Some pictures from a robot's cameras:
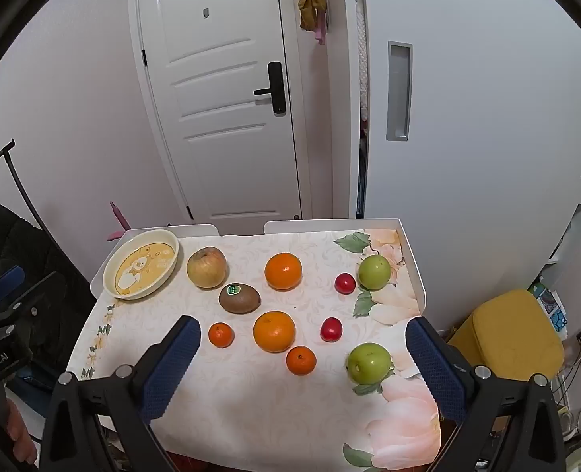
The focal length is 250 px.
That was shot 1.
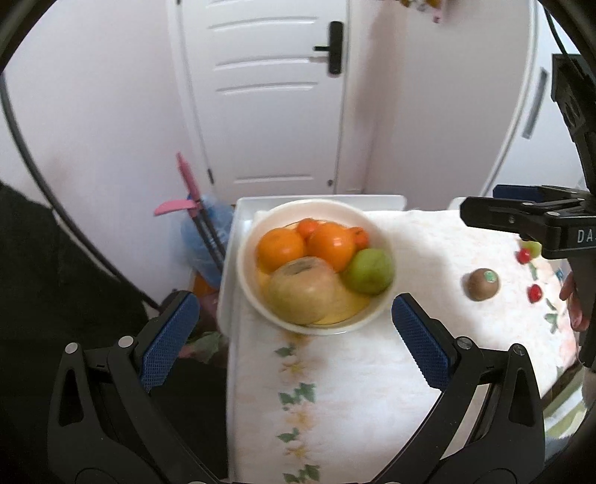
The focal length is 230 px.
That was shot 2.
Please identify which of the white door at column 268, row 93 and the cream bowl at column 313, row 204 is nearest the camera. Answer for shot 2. That's the cream bowl.
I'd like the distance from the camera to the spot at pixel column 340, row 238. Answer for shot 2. It's 25.5 cm away.
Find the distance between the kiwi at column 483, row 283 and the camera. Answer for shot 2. It's 23.0 cm away.
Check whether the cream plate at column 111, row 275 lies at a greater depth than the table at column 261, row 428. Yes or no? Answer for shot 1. yes
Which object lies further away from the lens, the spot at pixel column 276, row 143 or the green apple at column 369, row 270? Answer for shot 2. Looks like the spot at pixel column 276, row 143.
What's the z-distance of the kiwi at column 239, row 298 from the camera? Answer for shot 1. It's roughly 34.8 cm from the lens.
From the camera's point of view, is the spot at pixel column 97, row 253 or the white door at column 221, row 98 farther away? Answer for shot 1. Farther: the white door at column 221, row 98
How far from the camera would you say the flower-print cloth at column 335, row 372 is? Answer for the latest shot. About 20.5 cm.
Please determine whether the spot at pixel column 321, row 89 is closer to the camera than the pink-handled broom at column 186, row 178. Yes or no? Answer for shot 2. no
